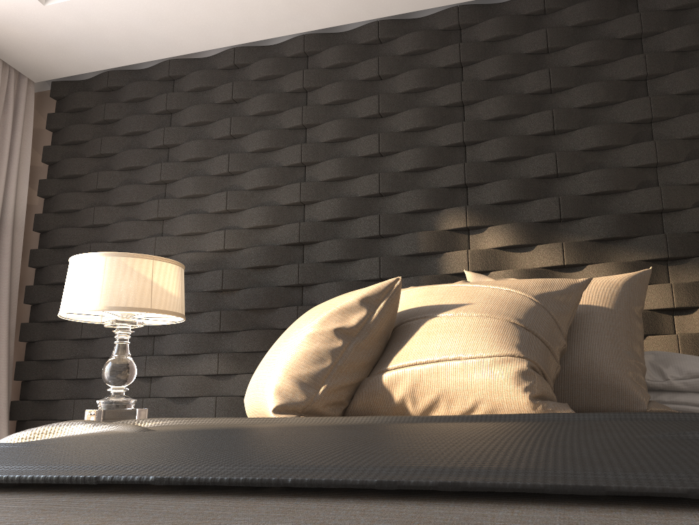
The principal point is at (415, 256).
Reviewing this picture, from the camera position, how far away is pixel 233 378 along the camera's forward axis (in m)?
2.80

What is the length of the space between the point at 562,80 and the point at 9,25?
2.69 m

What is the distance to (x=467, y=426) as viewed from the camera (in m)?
1.00

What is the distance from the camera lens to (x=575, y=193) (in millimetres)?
2549

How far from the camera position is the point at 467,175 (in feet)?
8.75

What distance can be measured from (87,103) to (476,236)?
2365 mm

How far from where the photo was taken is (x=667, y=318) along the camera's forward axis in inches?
93.0

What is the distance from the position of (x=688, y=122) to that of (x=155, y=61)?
9.26 feet

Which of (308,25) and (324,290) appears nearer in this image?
(324,290)

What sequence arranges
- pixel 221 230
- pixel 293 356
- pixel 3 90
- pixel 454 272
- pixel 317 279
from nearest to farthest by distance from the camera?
pixel 293 356 → pixel 454 272 → pixel 317 279 → pixel 221 230 → pixel 3 90

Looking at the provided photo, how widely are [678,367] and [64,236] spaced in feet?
9.97

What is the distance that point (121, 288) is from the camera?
2.25 meters

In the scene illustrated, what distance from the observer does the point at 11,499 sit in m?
0.66

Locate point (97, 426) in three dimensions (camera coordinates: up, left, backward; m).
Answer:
(-0.35, 0.65, -1.22)

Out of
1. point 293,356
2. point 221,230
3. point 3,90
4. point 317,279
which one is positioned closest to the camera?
point 293,356

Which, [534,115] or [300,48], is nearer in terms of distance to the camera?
[534,115]

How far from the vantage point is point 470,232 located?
265 centimetres

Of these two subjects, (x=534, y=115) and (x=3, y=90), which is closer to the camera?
(x=534, y=115)

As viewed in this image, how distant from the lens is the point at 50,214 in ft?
10.8

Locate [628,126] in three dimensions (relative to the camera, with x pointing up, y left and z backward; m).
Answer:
(0.55, -0.90, -2.54)

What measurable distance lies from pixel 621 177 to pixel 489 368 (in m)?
1.40

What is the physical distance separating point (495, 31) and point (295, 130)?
1.08m

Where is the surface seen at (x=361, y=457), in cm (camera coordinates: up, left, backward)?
(-22, 6, -67)
